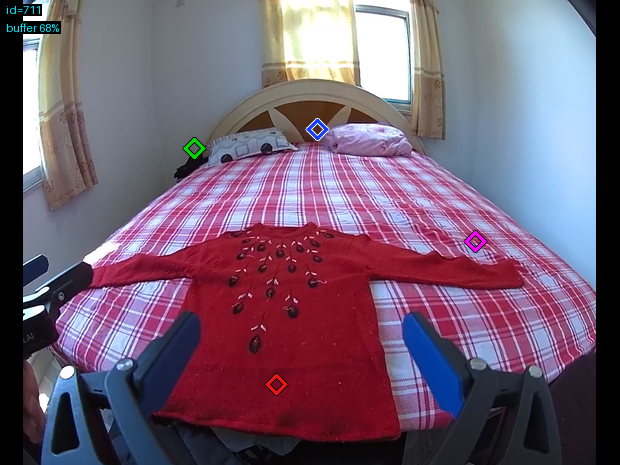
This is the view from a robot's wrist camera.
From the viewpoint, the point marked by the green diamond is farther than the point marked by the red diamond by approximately 169.2 centimetres.
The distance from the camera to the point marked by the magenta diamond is 59.9 centimetres.
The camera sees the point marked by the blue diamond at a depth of 186.3 centimetres.
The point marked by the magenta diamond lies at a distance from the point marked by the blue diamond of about 159.0 centimetres.
